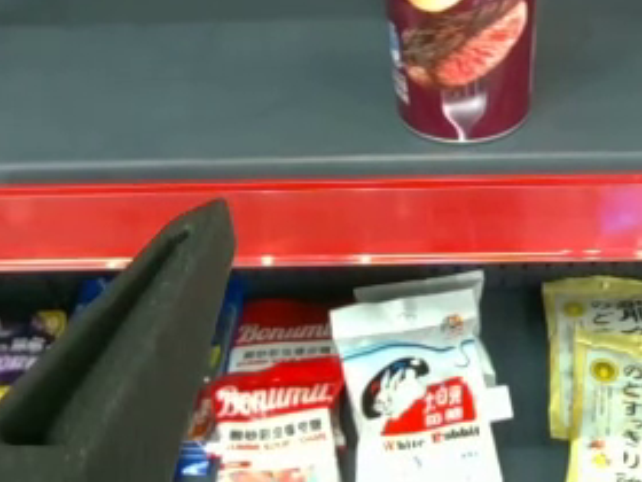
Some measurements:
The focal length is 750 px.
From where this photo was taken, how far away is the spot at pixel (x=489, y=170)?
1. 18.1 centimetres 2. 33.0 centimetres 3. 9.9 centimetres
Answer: 2
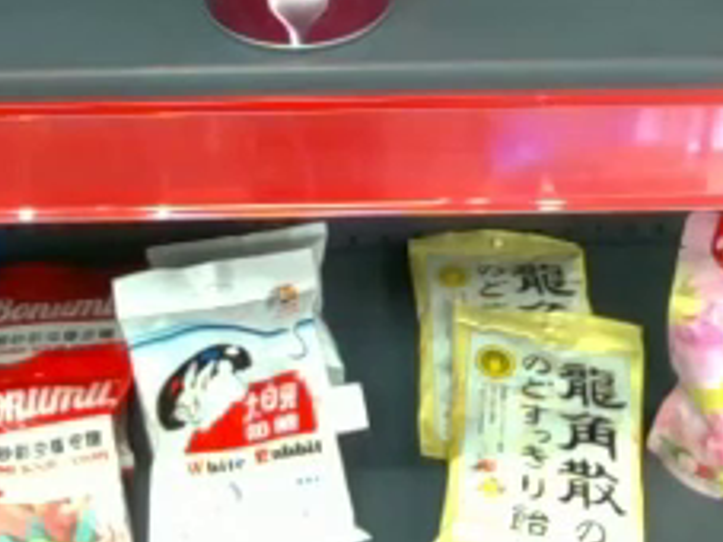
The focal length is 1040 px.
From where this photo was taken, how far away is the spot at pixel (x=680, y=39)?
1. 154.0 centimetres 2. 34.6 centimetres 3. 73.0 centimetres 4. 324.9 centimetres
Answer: 2
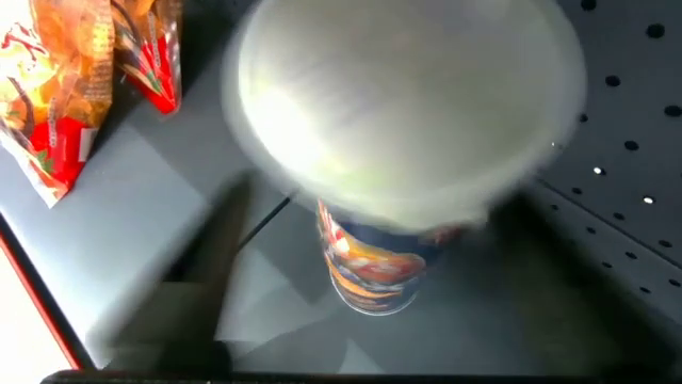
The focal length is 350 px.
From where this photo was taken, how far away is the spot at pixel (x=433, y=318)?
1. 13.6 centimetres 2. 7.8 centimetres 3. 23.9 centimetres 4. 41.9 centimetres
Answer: 3
